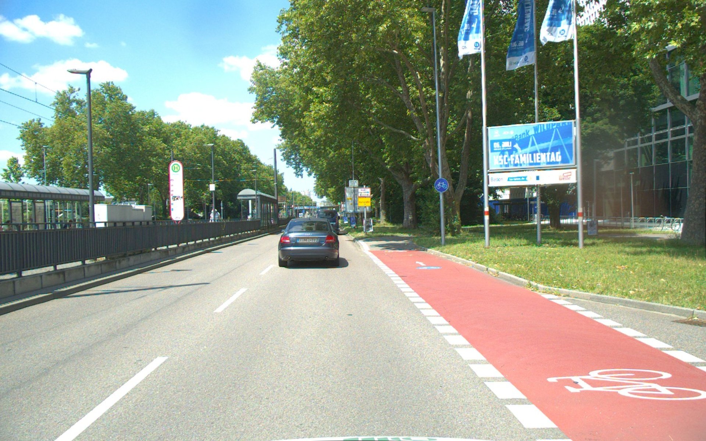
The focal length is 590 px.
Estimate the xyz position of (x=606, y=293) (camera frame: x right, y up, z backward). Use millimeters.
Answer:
(4479, -1314, -10725)

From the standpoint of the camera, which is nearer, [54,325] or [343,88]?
[54,325]

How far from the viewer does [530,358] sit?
6.37 meters

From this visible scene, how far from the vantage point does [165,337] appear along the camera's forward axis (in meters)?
7.49

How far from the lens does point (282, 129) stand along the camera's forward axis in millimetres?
57194

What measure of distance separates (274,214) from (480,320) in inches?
2098

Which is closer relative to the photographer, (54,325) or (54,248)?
(54,325)

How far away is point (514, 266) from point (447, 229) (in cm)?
1715

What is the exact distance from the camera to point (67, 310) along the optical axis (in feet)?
31.8

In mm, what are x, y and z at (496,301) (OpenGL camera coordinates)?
(2409, -1409, -10381)

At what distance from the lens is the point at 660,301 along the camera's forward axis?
379 inches

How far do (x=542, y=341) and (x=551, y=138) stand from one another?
1518cm

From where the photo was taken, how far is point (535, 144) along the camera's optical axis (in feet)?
70.0

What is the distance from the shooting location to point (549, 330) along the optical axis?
7.92m

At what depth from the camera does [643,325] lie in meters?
8.19

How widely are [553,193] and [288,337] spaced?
48676mm

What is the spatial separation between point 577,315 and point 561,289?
2.62 meters

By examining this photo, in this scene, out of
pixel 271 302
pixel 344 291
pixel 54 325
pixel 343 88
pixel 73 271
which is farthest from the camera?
pixel 343 88

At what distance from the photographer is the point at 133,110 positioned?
77989 millimetres

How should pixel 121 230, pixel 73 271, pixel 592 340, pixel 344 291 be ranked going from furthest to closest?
1. pixel 121 230
2. pixel 73 271
3. pixel 344 291
4. pixel 592 340

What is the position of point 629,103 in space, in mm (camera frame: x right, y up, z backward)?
(20520, 8222, -45057)

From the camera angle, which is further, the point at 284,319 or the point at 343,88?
the point at 343,88

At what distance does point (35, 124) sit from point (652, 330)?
80.9 metres
